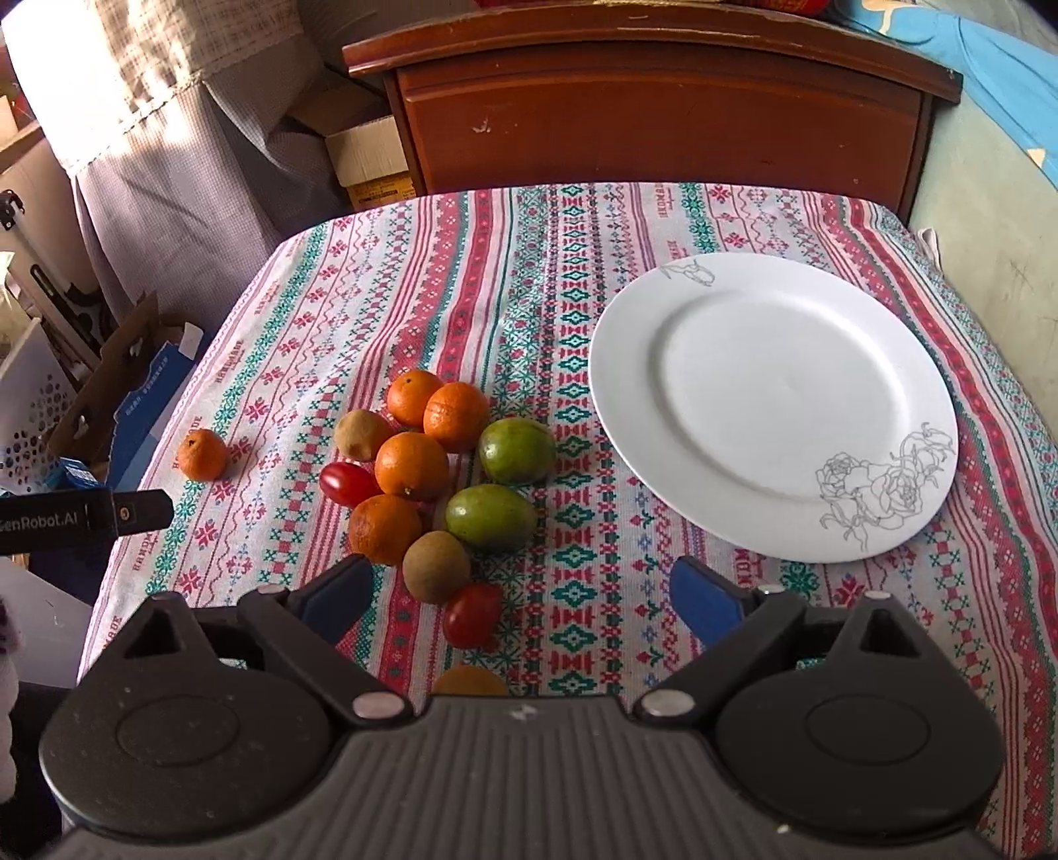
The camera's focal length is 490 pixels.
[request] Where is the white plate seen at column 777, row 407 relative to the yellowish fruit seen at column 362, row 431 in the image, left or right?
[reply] right
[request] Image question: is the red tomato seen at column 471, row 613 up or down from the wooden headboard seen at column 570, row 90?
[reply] down
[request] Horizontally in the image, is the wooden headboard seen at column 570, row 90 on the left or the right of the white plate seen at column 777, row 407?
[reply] left
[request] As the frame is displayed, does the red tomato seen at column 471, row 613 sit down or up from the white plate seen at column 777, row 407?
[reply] down
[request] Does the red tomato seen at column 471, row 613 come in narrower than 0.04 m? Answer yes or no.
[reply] yes
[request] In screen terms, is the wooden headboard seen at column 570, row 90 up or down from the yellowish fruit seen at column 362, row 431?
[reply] up
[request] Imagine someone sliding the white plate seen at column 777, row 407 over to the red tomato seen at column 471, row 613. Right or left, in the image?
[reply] left
